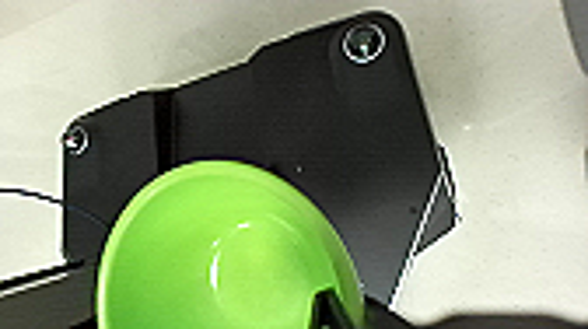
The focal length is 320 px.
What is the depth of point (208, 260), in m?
0.172
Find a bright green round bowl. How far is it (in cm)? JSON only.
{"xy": [225, 253], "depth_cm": 17.3}
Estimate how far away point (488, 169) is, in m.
0.630
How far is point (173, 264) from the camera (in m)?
0.162
